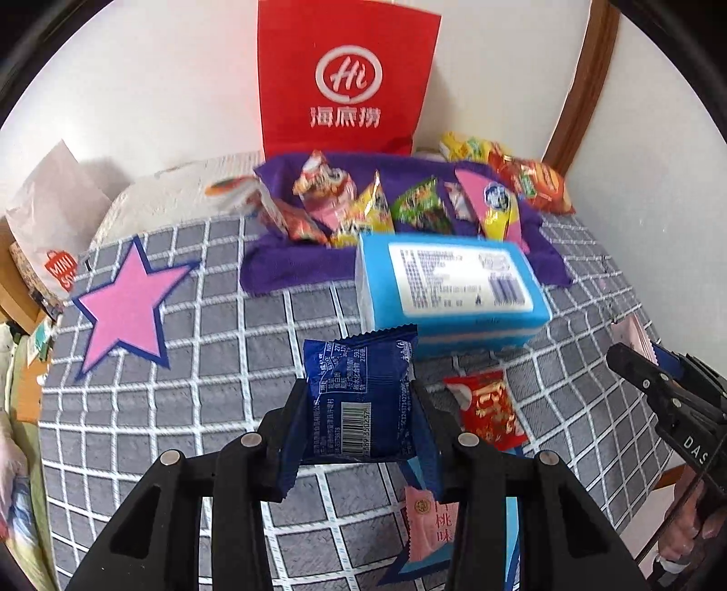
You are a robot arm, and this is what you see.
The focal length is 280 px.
Q1. Tell me if the dark blue snack packet at (359, 396) is beyond 19 centimeters from the camera.
A1. no

Q2. From where the camera stands, is point (477, 284) or point (564, 219) closer?
A2. point (477, 284)

Q3. Depth of point (530, 408) from the viewer in cm?
A3. 20.0 centimeters

Q4. Camera distance of the blue tissue pack at (450, 291) in cm?
A4. 18.8 centimeters

Q5. Using depth, how far is point (530, 408) from the blue tissue pack at (450, 291) in cm?
A5. 13.1 centimeters

Q6. What's nearer the camera in this picture, point (329, 546) or point (534, 325)?
A6. point (329, 546)

